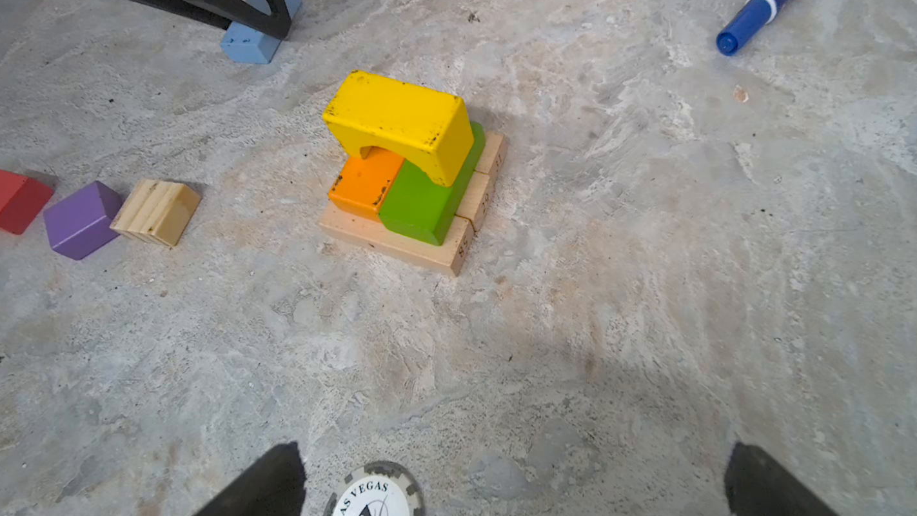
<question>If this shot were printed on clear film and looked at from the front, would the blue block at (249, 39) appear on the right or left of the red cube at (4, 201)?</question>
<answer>Right</answer>
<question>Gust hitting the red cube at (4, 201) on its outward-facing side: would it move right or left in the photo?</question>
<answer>Right</answer>
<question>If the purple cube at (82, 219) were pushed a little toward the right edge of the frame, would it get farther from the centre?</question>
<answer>No</answer>
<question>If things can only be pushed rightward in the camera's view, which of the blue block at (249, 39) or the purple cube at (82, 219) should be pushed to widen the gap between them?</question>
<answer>The blue block</answer>
